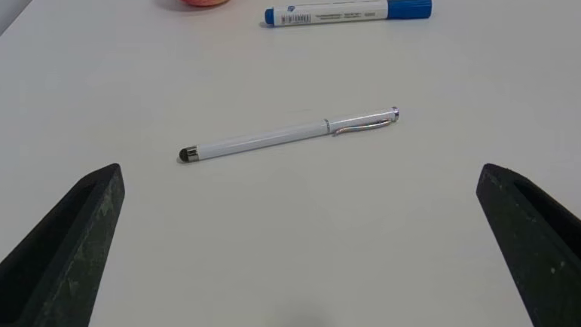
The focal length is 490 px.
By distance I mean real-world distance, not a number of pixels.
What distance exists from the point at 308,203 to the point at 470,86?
162 mm

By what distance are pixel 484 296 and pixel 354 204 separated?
0.256 ft

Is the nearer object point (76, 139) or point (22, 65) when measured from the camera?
point (76, 139)

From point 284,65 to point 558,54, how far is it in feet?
0.67

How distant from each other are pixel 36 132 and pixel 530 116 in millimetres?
329

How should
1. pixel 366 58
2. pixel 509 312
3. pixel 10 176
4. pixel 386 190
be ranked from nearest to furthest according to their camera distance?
pixel 509 312
pixel 386 190
pixel 10 176
pixel 366 58

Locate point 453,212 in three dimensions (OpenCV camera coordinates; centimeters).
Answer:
(8.3, 2.5, 25.3)

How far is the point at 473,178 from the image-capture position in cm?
27.3

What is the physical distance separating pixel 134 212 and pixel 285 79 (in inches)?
6.37

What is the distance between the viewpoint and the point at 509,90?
0.34 metres

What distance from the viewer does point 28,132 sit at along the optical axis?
1.081 ft

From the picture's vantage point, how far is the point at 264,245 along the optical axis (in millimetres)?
240

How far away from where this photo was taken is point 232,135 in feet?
1.04

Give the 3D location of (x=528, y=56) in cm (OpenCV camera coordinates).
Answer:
(17.8, -8.0, 37.9)

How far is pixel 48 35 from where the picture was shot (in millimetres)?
462

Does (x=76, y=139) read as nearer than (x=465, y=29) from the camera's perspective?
Yes

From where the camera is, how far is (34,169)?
29.7 centimetres

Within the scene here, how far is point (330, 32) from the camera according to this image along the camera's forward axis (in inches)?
16.87

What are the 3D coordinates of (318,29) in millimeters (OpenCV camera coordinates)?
(24, -118, 436)

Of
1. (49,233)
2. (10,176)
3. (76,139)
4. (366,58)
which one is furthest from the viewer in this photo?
(366,58)

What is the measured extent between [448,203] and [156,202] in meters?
0.16

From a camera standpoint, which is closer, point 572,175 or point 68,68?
point 572,175

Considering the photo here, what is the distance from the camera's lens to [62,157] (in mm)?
305
